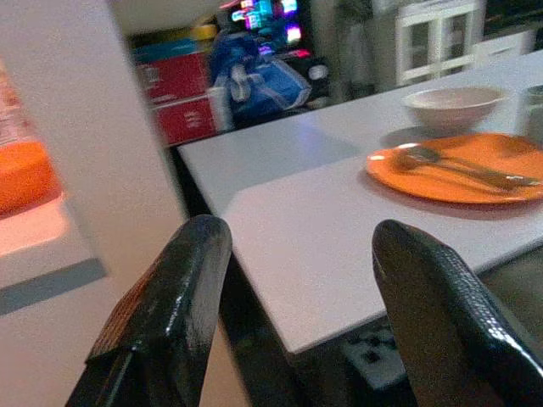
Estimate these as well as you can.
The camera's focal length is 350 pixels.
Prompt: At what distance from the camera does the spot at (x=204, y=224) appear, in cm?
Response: 9.0 cm.

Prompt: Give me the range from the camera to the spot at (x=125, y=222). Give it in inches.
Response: It's roughly 13.2 in from the lens.

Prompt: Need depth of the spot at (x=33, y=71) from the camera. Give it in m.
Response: Maybe 0.265 m.

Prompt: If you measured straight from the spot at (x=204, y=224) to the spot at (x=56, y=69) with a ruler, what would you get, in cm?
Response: I'd say 26.0 cm.

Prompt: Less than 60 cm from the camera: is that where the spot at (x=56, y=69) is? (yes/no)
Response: Yes.

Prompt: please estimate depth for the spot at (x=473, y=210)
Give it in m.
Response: That's 0.386 m.

